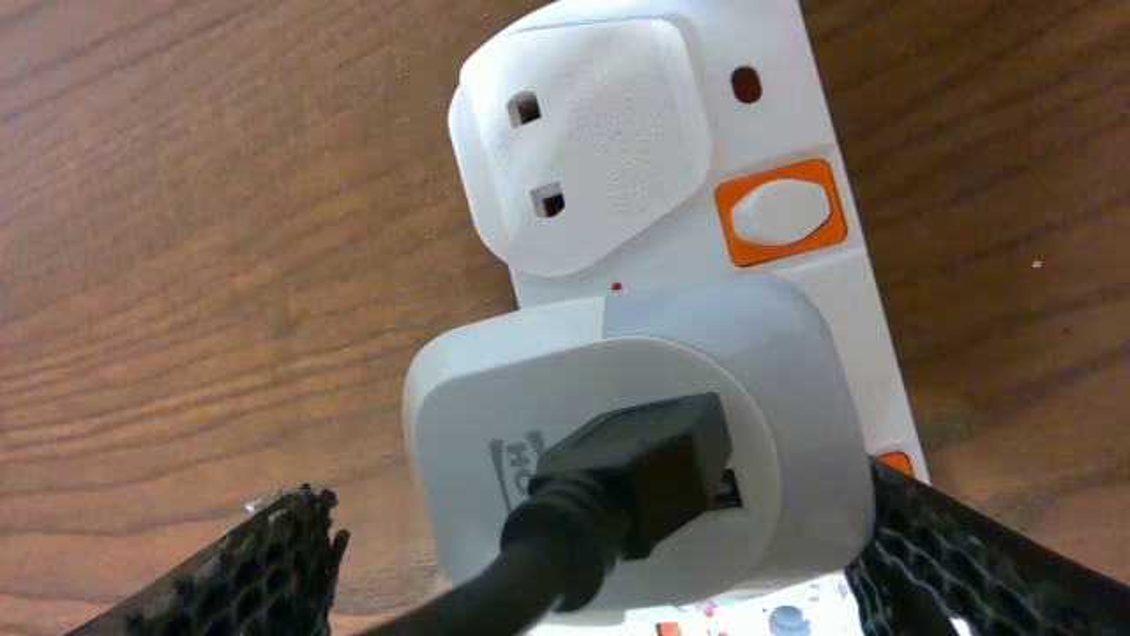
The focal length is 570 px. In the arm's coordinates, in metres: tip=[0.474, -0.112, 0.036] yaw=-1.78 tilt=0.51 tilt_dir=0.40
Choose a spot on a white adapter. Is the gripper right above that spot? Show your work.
White adapter: pixel (641, 122)
Spot straight below the gripper: (616, 457)
Offset right in the image ≈ 0.011 m
Offset up in the image ≈ 0.069 m
Image right, in the arm's axes = (cos(yaw), sin(yaw)) = (cos(-1.78), sin(-1.78)) = (-0.208, -0.978)
Image up, in the arm's axes = (-sin(yaw), cos(yaw)) = (0.978, -0.208)
Move = offset right · image right + offset up · image up = 0.011 · (-0.208, -0.978) + 0.069 · (0.978, -0.208) = (0.065, -0.025) m
Target = tip + move = (0.474, -0.112) + (0.065, -0.025) = (0.539, -0.137) m
Distance to move = √(0.065² + (-0.025)²) = 0.070 m
Lined up (within 0.02 m)? 0.070 ≥ 0.02, so no
